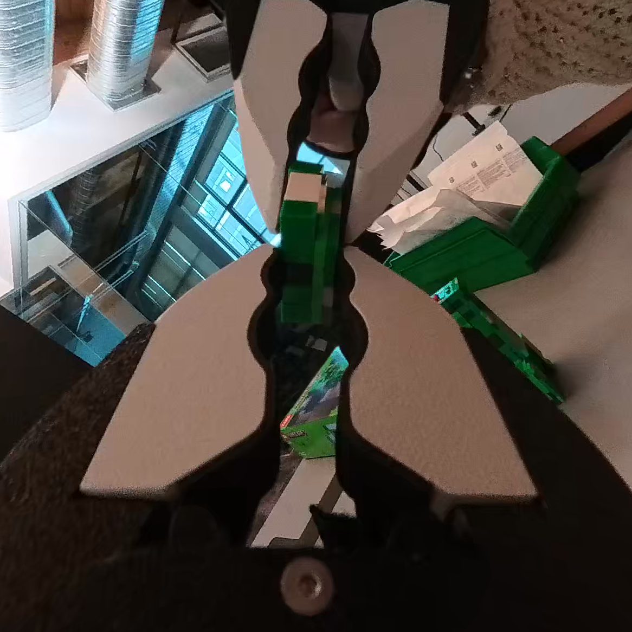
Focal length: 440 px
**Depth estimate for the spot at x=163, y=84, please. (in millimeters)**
around 3511 mm

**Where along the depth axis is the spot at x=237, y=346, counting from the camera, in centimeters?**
around 8.9 cm

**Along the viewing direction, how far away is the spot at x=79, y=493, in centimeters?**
around 6.4 cm

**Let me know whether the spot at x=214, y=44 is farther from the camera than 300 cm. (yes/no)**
yes

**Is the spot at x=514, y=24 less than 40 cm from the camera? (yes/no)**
yes

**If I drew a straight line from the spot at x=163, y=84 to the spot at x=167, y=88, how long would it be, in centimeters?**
around 4.0 cm

